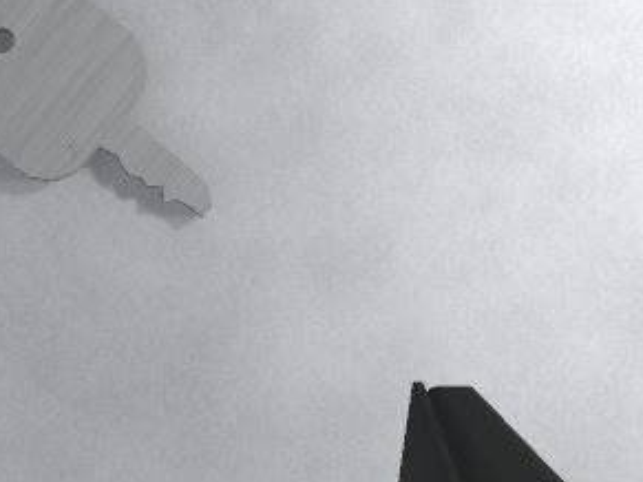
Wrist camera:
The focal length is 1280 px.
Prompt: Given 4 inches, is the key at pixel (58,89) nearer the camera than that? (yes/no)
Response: No.

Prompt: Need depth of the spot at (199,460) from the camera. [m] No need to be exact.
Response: Roughly 0.20 meters.

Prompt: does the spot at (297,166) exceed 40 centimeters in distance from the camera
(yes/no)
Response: No.

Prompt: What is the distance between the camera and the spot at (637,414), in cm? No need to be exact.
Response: Roughly 21 centimeters.

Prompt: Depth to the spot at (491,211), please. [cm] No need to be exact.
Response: Roughly 21 centimeters.

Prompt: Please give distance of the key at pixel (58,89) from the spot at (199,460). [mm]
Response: Roughly 61 millimeters.

